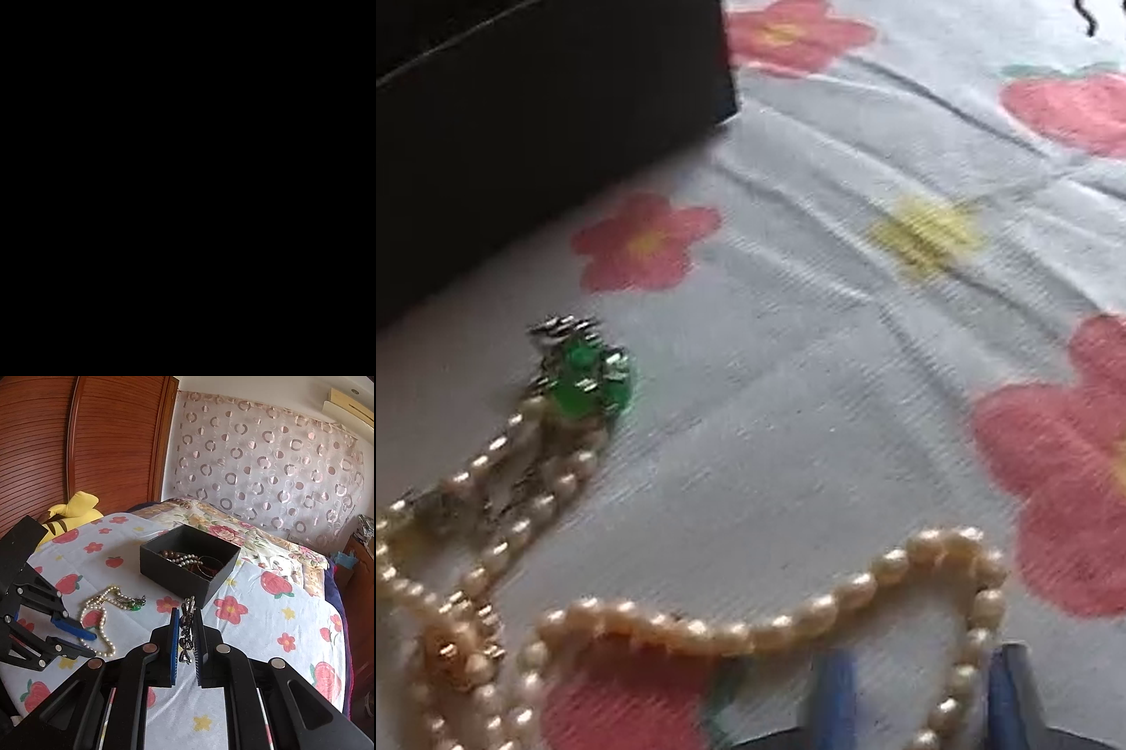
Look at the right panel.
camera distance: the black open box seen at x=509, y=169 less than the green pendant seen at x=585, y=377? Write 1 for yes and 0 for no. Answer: 0
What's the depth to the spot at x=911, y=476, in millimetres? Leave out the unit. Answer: 148
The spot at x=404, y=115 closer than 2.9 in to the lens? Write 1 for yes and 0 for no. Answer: 0
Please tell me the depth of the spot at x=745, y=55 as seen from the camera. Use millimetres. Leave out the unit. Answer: 251
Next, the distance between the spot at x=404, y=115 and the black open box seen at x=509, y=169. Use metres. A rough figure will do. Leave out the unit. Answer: 0.03
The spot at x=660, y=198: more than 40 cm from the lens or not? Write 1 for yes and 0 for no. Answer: 0
